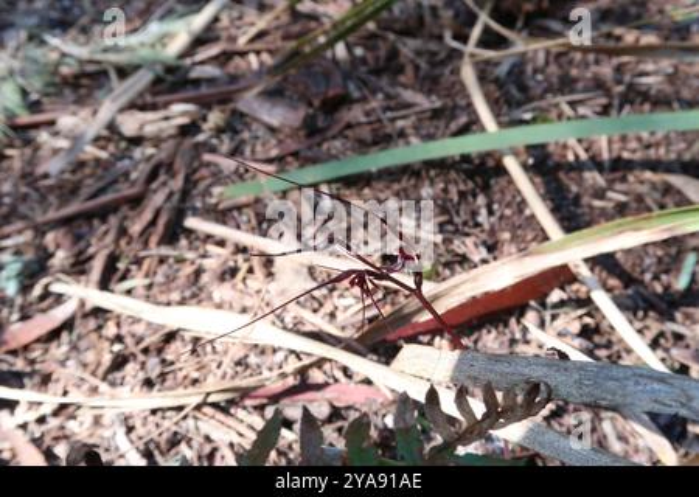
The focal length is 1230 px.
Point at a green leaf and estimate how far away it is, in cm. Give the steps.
Position in the image: (263, 443)
Endpoints: (249, 465), (280, 412)
Apparent size = √((280 - 249)² + (465 - 412)²) = 61 px
Physical size ≈ 1.2 cm
Distance = focal length · physical size / apparent size = 1230 · 1.2 / 61 = 24.2 cm
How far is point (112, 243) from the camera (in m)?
0.334
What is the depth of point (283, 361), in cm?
30.8
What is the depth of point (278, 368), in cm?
30.7
